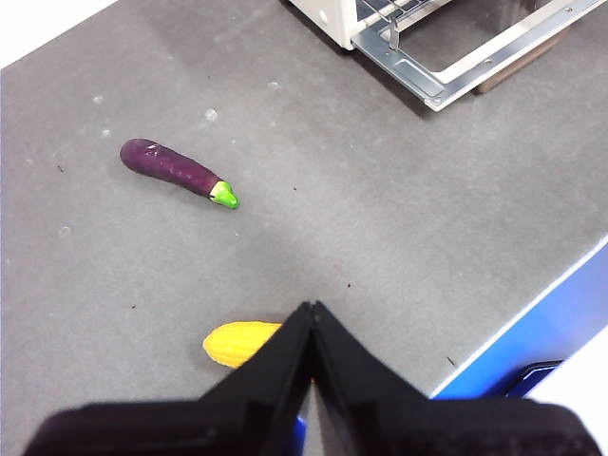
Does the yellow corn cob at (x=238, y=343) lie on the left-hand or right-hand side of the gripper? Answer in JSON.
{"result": "left"}

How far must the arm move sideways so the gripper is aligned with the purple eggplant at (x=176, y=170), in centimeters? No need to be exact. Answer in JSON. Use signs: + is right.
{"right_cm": -16}

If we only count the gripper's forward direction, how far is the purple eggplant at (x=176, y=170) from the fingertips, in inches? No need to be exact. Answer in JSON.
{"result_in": 15}

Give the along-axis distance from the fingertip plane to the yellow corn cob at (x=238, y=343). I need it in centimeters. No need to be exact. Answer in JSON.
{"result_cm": 22}

